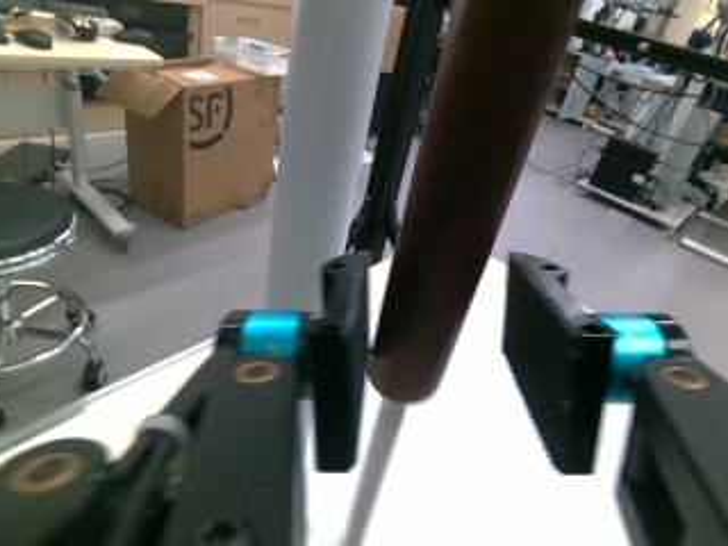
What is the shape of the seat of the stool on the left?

The seat of the stool is round.

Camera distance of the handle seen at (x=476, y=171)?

0.3 feet

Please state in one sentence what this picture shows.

The picture shows a black two-jawed gripper positioned around a dark brown rod-shaped object above a white surface in a cluttered workspace.

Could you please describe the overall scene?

A black gripper with bright blue parts is in the foreground, with a dark brown cylindrical object between its jaws and a white pole nearby. Behind it is a room with a grey floor, containing a cardboard box, a round stool and a table. Assorted equipment and cables are visible in the background on the right.

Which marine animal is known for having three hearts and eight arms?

The octopus

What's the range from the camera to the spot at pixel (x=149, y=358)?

4.5 feet

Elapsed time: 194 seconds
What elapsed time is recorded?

The recorded elapsed time is 194 seconds.

